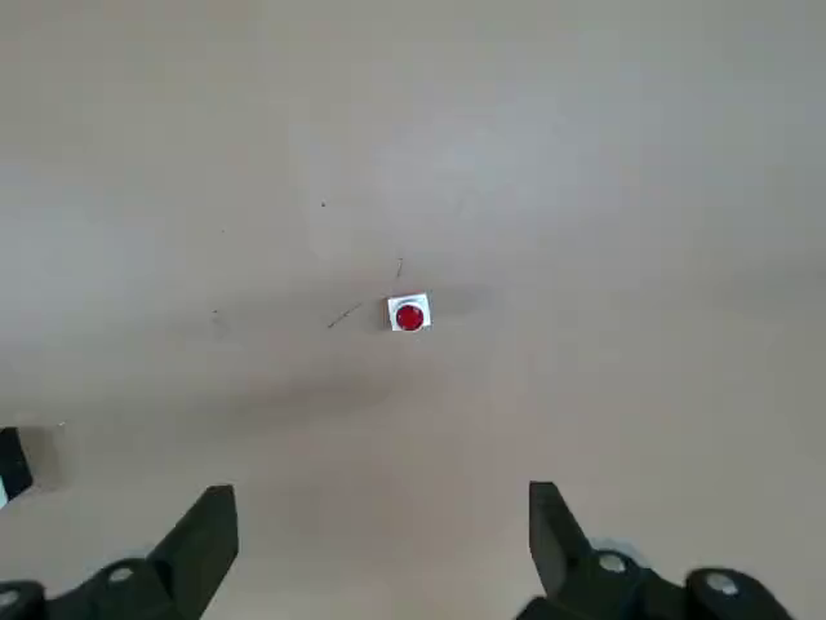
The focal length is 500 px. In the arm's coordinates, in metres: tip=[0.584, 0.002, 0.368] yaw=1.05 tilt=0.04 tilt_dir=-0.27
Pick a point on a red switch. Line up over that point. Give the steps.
Red switch: at (409, 315)
Going straight down, the gripper lands at: (403, 326)
Gap right in the picture ≈ 0.006 m
Gap up in the picture ≈ 0.008 m
Picture right, in the arm's axes = (cos(yaw), sin(yaw)) = (cos(1.05), sin(1.05)) = (0.498, 0.867)
Picture up, in the arm's axes = (-sin(yaw), cos(yaw)) = (-0.867, 0.498)
Move = gap right · picture right + gap up · picture up = 0.006 · (0.498, 0.867) + 0.008 · (-0.867, 0.498) = (-0.004, 0.009) m
Target = tip + move = (0.584, 0.002) + (-0.004, 0.009) = (0.580, 0.011) m
Length of the move = √((-0.004)² + 0.009²) = 0.010 m
Lined up to begin with (within 0.02 m)? 0.010 < 0.02, so yes
